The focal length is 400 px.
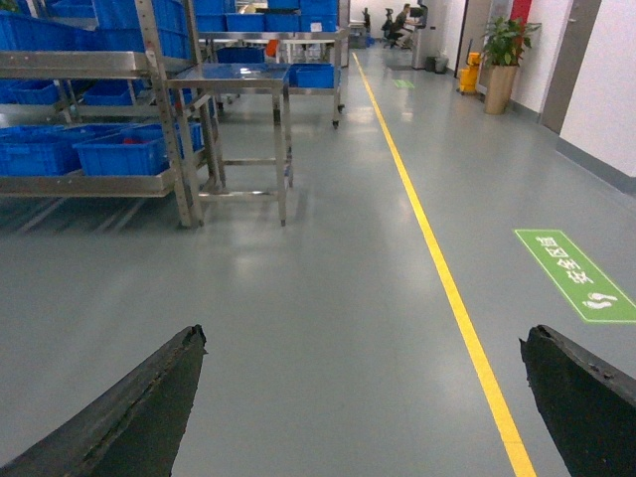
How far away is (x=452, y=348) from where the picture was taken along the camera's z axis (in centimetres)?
144.7

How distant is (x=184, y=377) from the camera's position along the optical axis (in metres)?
0.087

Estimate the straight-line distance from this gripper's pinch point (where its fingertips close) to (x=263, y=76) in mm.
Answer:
2042

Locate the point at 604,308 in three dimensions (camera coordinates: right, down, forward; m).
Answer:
(1.161, 0.256, 1.642)

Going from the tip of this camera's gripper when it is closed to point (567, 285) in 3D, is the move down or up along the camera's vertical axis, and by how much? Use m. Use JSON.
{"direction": "down", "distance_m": 0.151}

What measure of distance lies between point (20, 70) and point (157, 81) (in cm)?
53.0

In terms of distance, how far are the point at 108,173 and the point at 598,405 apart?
2185 millimetres

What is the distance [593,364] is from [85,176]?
7.305 ft

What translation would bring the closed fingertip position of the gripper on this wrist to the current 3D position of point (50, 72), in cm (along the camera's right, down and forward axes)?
(-115.2, -75.4, 155.8)

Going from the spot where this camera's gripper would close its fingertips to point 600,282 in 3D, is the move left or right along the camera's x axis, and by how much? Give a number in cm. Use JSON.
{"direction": "right", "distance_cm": 124.8}

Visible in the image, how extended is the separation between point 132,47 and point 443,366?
212.5cm

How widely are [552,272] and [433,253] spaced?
545mm

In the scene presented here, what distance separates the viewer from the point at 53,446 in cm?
6.2

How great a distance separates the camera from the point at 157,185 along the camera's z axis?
1940 mm

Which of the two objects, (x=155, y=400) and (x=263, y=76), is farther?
(x=263, y=76)

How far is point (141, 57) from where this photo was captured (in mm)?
1701

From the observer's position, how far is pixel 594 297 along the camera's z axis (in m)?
1.708

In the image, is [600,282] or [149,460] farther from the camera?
[600,282]

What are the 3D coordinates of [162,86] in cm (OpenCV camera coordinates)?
(-73.9, -73.3, 181.7)

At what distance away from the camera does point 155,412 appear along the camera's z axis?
0.248 ft

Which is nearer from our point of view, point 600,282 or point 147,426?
point 147,426

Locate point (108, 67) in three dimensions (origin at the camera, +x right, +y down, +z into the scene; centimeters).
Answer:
(-89.5, -74.9, 165.2)

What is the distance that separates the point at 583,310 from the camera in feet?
5.362

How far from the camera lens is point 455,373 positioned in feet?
4.416
